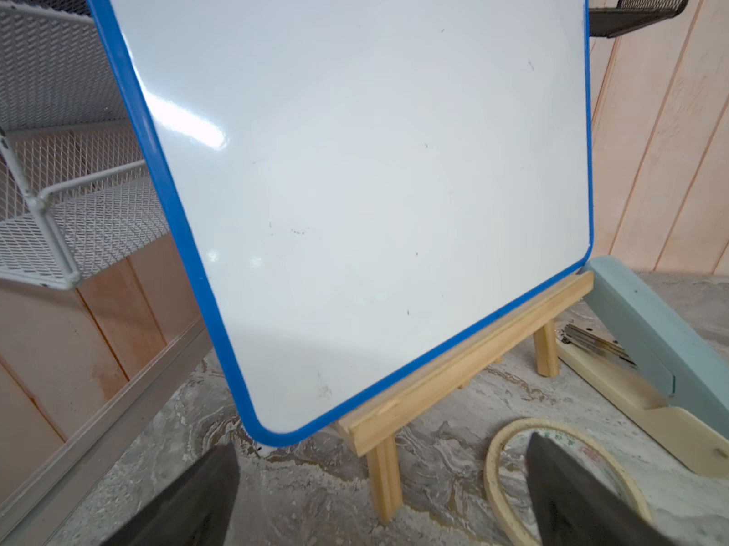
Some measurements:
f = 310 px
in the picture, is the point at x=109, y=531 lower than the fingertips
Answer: yes
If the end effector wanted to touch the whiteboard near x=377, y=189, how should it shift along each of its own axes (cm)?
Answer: left 0.2 cm; up 5.7 cm; forward 9.1 cm
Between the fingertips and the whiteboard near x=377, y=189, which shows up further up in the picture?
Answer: the whiteboard near x=377, y=189
